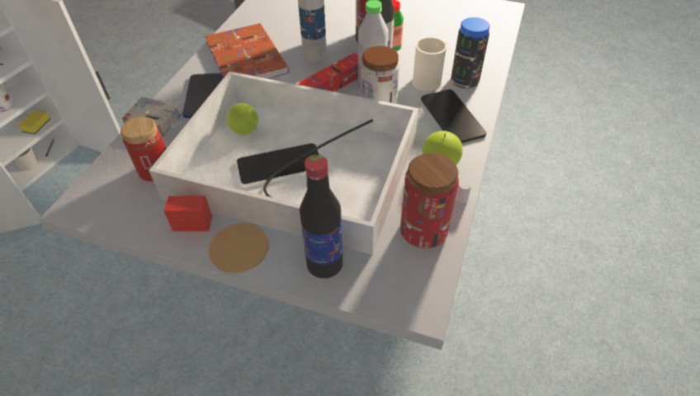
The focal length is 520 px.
please estimate depth for the phone at (453, 115)
Report lengths in inches. Reply in plain English. -> 42 inches from the camera.
Depth estimate for the jar at (428, 200), please. Report lengths in inches. Reply in plain English. -> About 30 inches.
Hey, which is nearer the camera, point (294, 136) or the box at (188, 213)? Reply in plain English. -> Going with the box at (188, 213).
Give the depth of point (395, 17) relative to the camera. Report lengths in inches. Reply in plain English. -> About 47 inches.
How far is point (476, 29) from where the picture was taken (inches)? Reply in plain English. -> I'd estimate 41 inches.
Guess how far point (276, 26) is from the lens. Report lengths in inches. Reply in plain English. -> Maybe 52 inches.
Nearer to camera: point (321, 61), or point (389, 55)? Reply in plain English. -> Point (389, 55) is closer.
